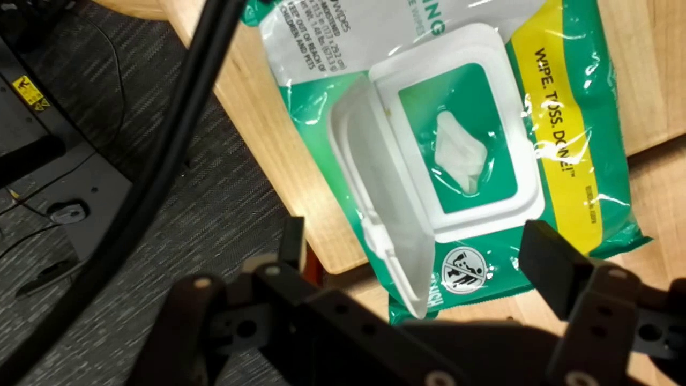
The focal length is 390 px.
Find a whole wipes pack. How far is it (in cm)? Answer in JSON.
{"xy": [448, 94], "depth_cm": 19.2}
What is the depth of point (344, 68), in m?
0.20
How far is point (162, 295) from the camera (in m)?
1.53
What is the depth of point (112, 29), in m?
1.14
